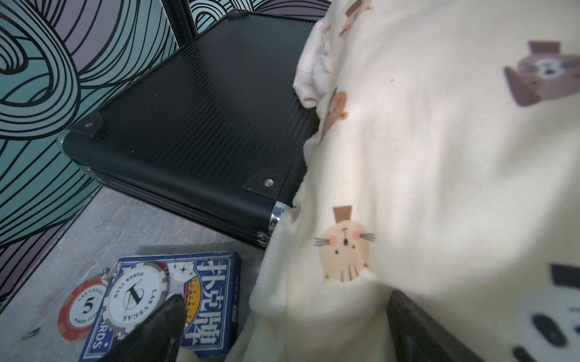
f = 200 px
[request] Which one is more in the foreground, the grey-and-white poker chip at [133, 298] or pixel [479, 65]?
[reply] pixel [479, 65]
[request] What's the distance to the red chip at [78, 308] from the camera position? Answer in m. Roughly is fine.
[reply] 0.15
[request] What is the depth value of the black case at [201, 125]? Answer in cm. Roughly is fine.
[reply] 17
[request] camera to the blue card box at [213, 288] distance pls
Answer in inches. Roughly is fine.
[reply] 6
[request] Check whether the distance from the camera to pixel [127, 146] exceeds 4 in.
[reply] Yes.
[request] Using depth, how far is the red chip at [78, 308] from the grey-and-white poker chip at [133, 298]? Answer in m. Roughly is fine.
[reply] 0.06
